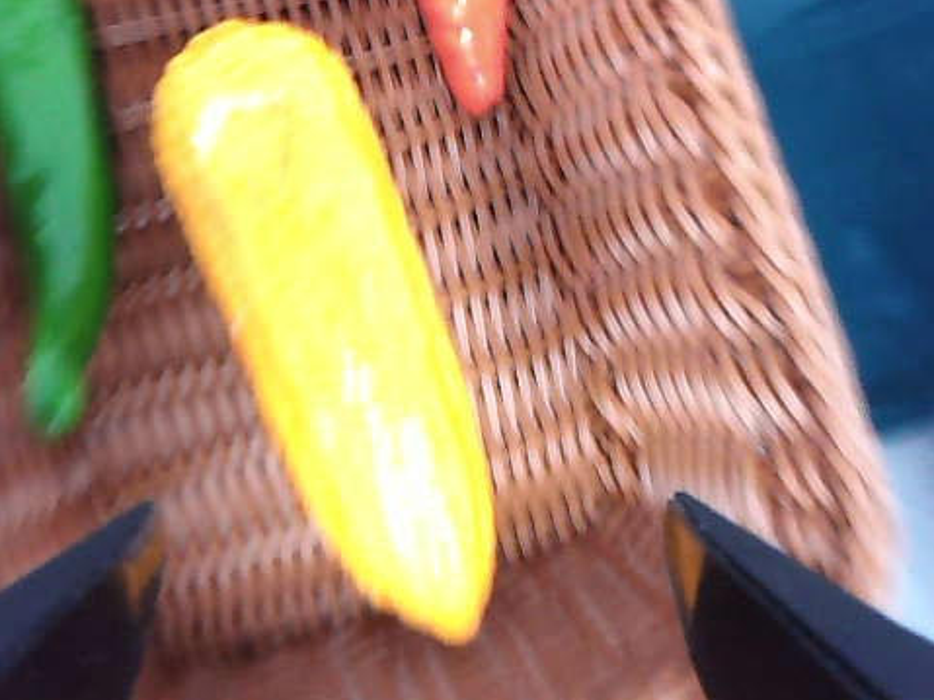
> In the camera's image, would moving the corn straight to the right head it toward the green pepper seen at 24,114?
no
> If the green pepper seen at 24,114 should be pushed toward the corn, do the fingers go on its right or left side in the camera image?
left
